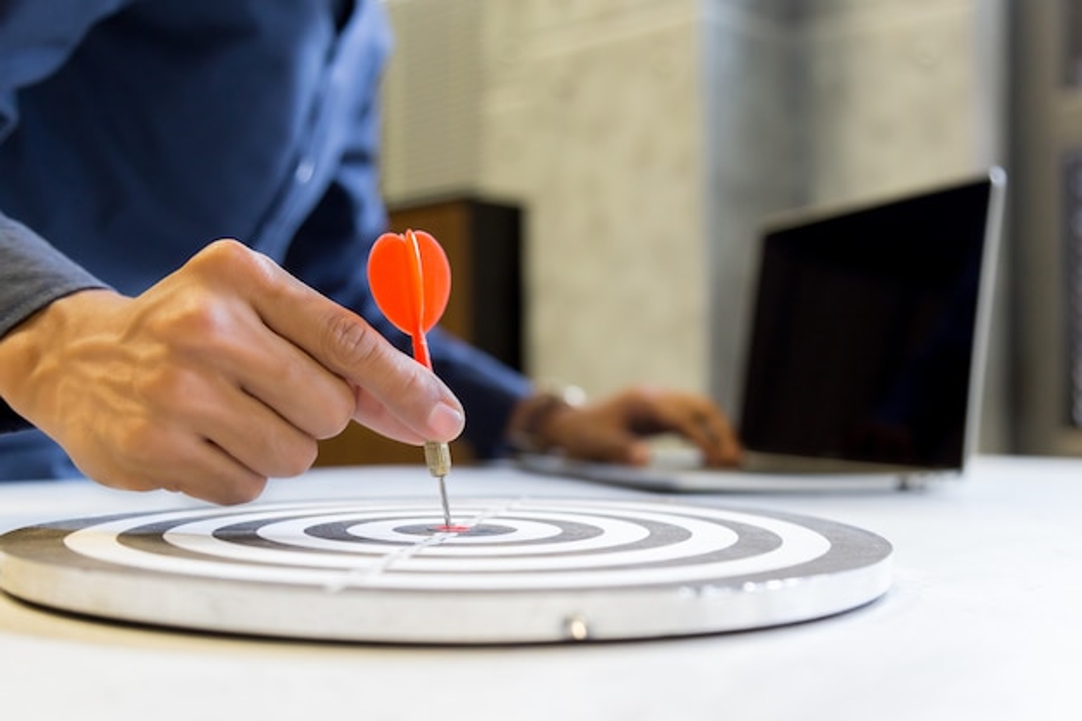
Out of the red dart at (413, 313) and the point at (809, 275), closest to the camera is the red dart at (413, 313).
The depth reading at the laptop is 1002 mm.
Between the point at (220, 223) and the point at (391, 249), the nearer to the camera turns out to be the point at (391, 249).
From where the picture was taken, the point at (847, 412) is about 997 mm away.
